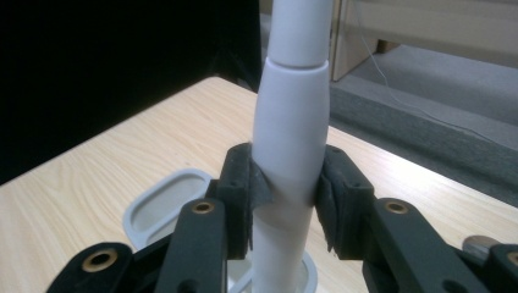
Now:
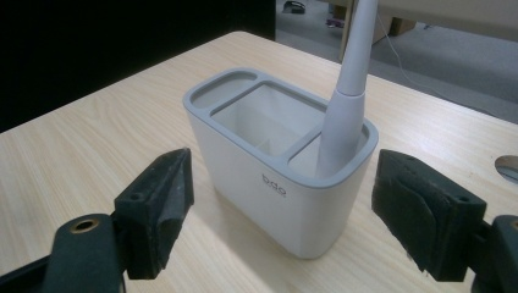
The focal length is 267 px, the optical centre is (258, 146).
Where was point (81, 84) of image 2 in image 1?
[60, 124]
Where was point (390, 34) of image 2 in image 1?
[376, 53]
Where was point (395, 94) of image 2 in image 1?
[365, 156]
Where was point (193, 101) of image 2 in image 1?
[134, 216]
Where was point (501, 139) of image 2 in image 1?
[469, 214]
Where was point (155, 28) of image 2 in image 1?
[137, 63]
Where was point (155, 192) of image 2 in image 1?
on the gripper
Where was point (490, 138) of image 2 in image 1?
[458, 212]
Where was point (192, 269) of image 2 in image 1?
out of view
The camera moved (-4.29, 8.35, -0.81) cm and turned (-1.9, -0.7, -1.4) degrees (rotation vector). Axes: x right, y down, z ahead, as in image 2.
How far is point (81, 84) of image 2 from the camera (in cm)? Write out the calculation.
In image 1: (60, 124)
Lens distortion: small
Without the rotation = (60, 124) rotated by (1.9, 0.7, 1.4) degrees = (65, 111)
Shift in y = 111 - 84 = 27 px
Pixels from centre = 111 - 146 = -35 px
Depth = (focal length * move down - pixels from centre * move ahead) / shift = (267 * 8.35 - (-35) * (-0.81)) / 27 = (2229.45 - 28.35) / 27 = 2201.1 / 27 = 81.5 cm
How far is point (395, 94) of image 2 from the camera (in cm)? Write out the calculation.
In image 1: (365, 156)
Lens distortion: small
Without the rotation = (365, 156) rotated by (1.9, 0.7, 1.4) degrees = (369, 150)
Shift in y = 150 - 94 = 56 px
Pixels from centre = 150 - 146 = 4 px
Depth = (focal length * move down - pixels from centre * move ahead) / shift = (267 * 8.35 - 4 * (-0.81)) / 56 = (2229.45 - (-3.24)) / 56 = 2232.69 / 56 = 39.9 cm
